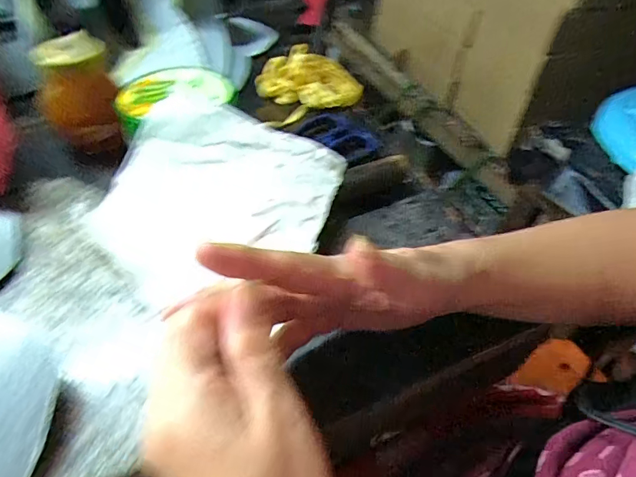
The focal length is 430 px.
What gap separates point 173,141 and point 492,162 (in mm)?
776

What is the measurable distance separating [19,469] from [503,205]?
3.257 ft

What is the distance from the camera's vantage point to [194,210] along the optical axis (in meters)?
0.336

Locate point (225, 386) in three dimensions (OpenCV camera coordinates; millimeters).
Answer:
(-35, 57, 166)

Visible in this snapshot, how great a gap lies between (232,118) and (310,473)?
0.300 metres

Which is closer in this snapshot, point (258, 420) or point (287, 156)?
point (258, 420)

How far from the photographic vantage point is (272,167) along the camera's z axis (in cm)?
36.7

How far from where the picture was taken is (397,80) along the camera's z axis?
1268mm

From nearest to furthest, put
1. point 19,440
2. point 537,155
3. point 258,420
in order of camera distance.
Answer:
1. point 258,420
2. point 19,440
3. point 537,155

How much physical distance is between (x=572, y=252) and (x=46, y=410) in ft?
1.071

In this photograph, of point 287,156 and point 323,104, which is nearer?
point 287,156

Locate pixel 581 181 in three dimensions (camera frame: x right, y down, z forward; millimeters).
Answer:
(363, -78, 596)

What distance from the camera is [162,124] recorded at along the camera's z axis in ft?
1.193

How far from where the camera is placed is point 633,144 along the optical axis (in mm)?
600

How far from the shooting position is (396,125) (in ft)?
3.789

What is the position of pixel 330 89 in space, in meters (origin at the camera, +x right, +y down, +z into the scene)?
(0.015, -0.178, 0.516)

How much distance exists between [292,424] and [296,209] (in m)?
0.203

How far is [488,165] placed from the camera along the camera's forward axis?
0.956 m

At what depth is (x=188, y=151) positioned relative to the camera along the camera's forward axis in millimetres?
363

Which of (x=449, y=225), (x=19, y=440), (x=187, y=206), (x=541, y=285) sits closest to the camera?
(x=19, y=440)

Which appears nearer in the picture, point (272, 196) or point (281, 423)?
point (281, 423)

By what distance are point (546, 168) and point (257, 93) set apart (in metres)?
0.434

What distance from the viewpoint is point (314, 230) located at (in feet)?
1.105
